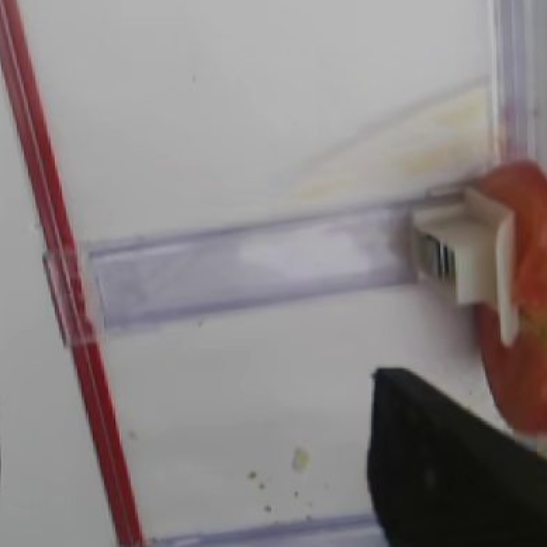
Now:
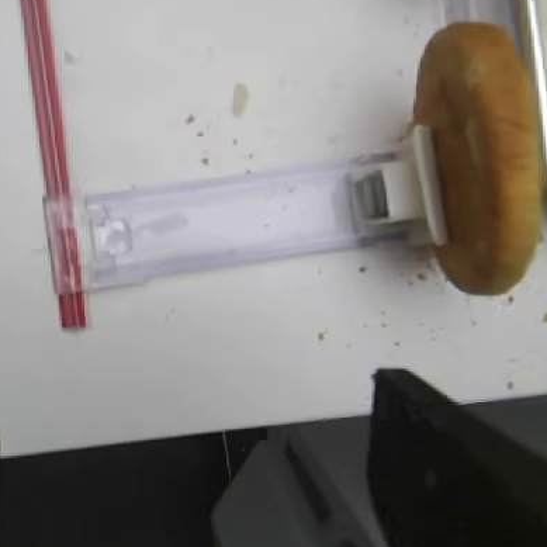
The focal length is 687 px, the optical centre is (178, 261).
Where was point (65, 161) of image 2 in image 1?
[134, 510]
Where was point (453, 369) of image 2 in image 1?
out of view
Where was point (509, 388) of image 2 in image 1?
out of view
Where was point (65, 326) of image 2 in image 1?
out of view
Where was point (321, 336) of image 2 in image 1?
out of view
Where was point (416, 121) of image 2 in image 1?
out of view
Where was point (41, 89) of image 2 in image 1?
[106, 453]
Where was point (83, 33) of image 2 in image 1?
[144, 405]
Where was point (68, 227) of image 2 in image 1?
out of view
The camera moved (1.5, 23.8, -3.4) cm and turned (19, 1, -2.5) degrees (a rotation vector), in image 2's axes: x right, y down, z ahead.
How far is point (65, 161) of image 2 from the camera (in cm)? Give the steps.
Same point in image 1: (134, 510)
Lens distortion: small
Without the rotation = (134, 510) rotated by (-19, -1, 2.5) degrees = (93, 813)
Disparity in y = 813 − 161 = 652 px
Pixels from centre = 813 − 261 = 552 px
Depth = (focal length × move down − pixels from centre × move ahead) / disparity = (687 × 23.8 − 552 × (-3.4)) / 652 = (16350.6 − (-1876.8)) / 652 = 18227.4 / 652 = 28.0 cm
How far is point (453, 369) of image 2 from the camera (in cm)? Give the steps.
Same point in image 1: out of view, so can't triangulate
Depth ≈ 27.7 cm
